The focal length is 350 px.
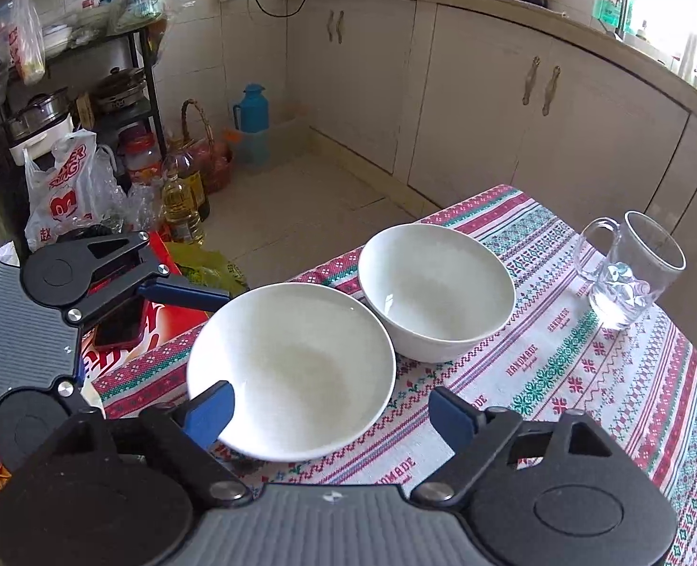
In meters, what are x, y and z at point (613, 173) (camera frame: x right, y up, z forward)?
(0.640, 0.276, 0.644)

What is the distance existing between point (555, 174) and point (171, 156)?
1.18 meters

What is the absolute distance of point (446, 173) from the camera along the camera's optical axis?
1101 mm

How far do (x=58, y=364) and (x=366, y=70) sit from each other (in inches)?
52.58

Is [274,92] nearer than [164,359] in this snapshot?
No

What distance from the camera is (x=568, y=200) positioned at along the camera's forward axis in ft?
2.58

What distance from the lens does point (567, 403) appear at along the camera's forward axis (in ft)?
0.74

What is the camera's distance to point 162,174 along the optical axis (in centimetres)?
106.7

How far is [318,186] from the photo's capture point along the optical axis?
141.8 cm

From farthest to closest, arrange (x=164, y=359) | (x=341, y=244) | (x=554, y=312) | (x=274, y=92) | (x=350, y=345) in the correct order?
(x=274, y=92) → (x=341, y=244) → (x=554, y=312) → (x=164, y=359) → (x=350, y=345)

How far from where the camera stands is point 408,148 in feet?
3.89

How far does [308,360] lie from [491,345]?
15.0cm

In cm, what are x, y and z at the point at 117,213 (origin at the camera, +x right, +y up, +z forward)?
(-69.4, 22.5, 89.1)

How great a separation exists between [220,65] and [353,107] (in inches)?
25.11

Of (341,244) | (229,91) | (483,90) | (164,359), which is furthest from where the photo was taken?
(229,91)

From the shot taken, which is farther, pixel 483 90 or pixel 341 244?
pixel 341 244

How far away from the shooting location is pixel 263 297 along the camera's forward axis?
0.682 feet

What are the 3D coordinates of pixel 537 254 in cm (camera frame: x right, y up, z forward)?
(20.7, 3.4, 34.8)

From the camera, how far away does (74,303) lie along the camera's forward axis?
0.451ft

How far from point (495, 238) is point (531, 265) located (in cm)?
4.8

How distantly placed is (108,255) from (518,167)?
3.236ft

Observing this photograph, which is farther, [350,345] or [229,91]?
[229,91]

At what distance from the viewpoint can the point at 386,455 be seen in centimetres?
19.9
